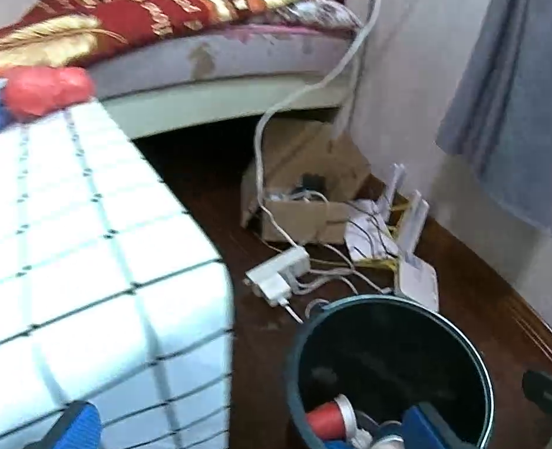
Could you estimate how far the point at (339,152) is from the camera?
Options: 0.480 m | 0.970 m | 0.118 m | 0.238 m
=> 0.970 m
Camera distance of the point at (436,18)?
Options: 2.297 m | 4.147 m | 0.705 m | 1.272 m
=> 0.705 m
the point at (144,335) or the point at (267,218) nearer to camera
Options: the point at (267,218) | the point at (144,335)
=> the point at (144,335)
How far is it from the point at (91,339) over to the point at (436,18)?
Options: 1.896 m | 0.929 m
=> 0.929 m
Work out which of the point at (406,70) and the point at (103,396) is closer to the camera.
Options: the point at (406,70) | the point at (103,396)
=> the point at (103,396)
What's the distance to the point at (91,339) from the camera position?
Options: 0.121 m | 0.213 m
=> 0.121 m
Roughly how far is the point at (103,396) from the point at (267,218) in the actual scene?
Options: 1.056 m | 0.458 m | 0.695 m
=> 0.695 m
